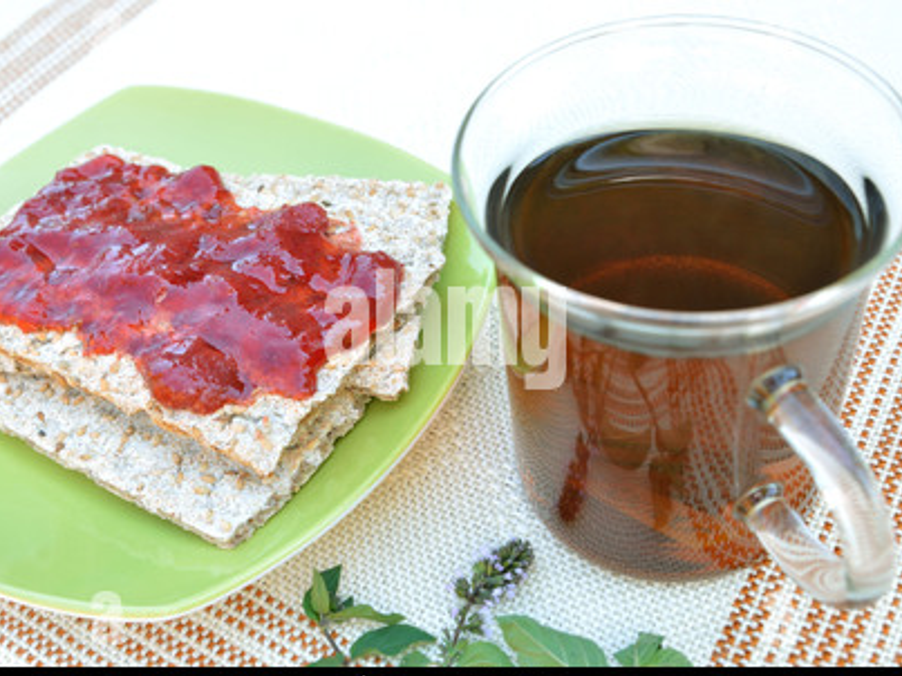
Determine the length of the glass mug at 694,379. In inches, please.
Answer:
4.2 inches
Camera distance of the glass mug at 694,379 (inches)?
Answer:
11.6 inches
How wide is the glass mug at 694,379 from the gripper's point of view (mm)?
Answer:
70 millimeters
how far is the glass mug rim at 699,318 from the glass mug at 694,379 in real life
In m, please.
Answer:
0.022 meters
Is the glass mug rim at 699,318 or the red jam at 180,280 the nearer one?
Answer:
The glass mug rim
